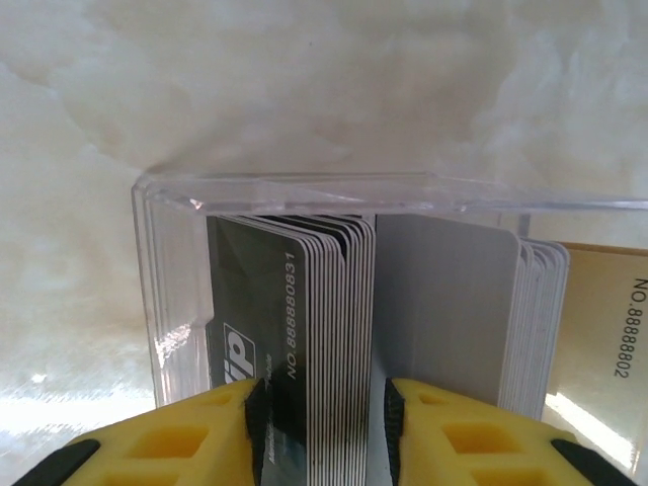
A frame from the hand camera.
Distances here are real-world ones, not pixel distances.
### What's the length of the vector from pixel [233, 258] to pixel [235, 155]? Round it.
0.04 m.

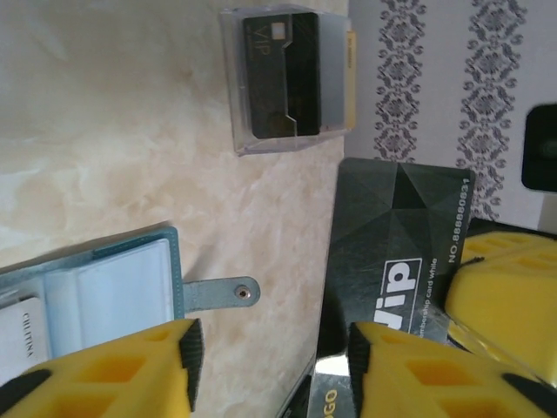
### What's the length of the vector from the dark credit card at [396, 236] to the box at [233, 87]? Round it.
0.21 m.

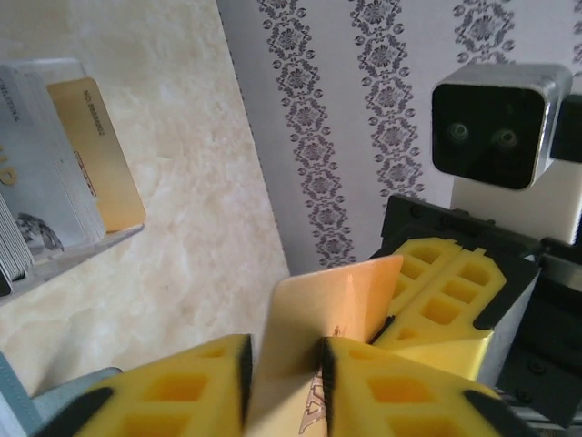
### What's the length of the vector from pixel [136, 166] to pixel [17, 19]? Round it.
0.13 m.

